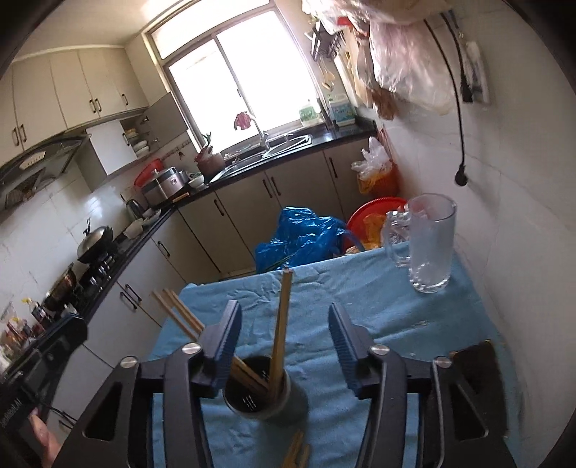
1. How much further from the camera does point column 232, row 134 appear to be than point column 333, row 103?
16.3 inches farther.
2. Of the two, point column 226, row 146 and the holder at column 259, row 391, which is closest to the camera?
The holder at column 259, row 391 is nearer.
3. Estimate the camera's range to point column 156, row 390.
It's about 2.4 inches away.
